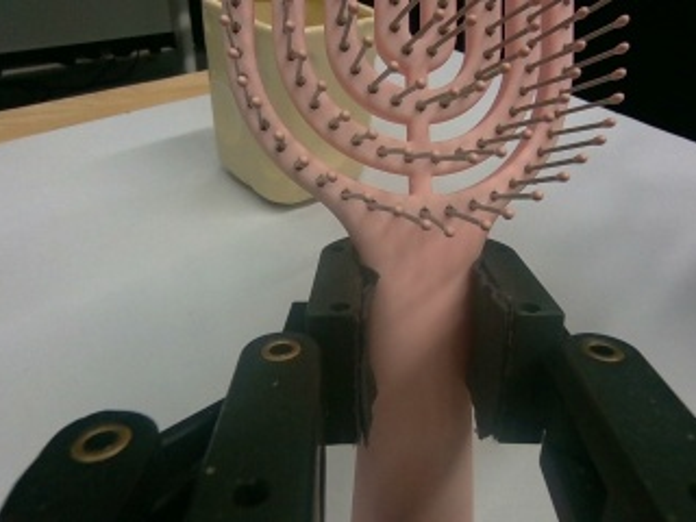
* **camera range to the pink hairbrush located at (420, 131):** 3 in.
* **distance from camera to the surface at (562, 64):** 3 in.
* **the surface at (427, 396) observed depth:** 4 in.
